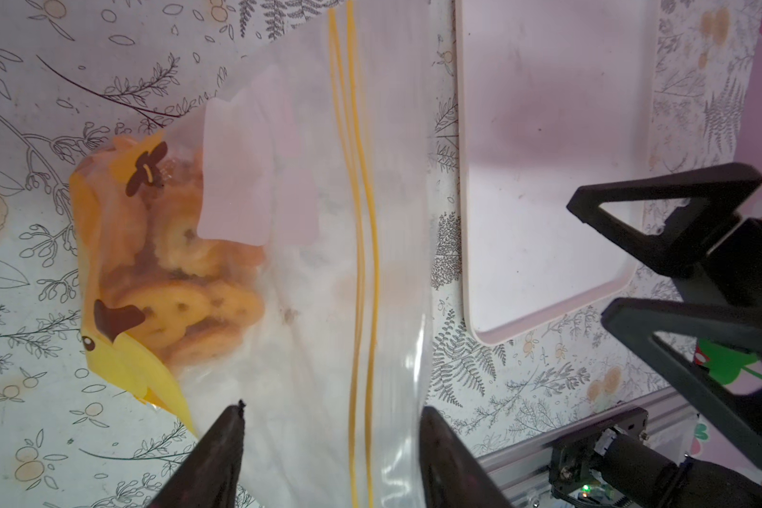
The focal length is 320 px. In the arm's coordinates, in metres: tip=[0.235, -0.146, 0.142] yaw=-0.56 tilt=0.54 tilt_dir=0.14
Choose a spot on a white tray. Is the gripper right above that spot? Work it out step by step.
White tray: pixel (556, 4)
Going straight down, the gripper lands at: (251, 293)
Gap right in the picture ≈ 0.276 m
Gap up in the picture ≈ 0.218 m
Picture right, in the arm's axes = (cos(yaw), sin(yaw)) = (cos(-0.56), sin(-0.56)) = (0.847, -0.531)
Picture up, in the arm's axes = (-sin(yaw), cos(yaw)) = (0.531, 0.847)
Move = gap right * picture right + gap up * picture up = 0.276 * (0.847, -0.531) + 0.218 * (0.531, 0.847) = (0.350, 0.038) m
New position = tip + move = (0.235, -0.146) + (0.350, 0.038) = (0.585, -0.108) m
Distance to move = sqrt(0.350^2 + 0.038^2) = 0.352 m
Lined up (within 0.02 m)? 0.352 >= 0.02, so no
